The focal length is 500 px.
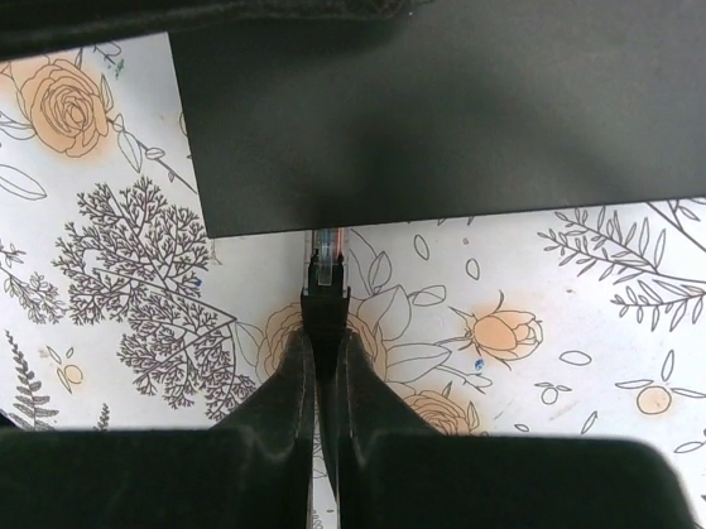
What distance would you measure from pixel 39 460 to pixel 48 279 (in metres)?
0.152

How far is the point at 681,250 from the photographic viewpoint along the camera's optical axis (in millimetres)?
131

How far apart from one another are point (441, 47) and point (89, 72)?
0.333 ft

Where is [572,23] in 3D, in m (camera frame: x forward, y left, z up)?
(0.096, -0.041, 0.046)

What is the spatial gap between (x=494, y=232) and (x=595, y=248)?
2.6 centimetres

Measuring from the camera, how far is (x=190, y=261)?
0.497ft

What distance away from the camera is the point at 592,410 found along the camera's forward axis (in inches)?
5.76

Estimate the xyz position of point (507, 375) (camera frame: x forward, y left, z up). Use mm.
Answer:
(147, -45, -33)

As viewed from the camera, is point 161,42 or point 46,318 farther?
point 46,318

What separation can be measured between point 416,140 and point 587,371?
87mm

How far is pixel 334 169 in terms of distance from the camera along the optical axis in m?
0.111

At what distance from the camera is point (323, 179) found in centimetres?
11.3

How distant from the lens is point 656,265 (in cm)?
13.3

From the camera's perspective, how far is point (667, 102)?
0.324 feet

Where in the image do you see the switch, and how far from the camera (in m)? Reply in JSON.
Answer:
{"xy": [460, 112], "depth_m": 0.104}

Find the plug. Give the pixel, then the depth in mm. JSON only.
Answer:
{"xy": [323, 269], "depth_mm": 136}

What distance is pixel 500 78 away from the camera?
0.101 metres

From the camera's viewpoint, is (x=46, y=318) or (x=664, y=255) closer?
(x=664, y=255)
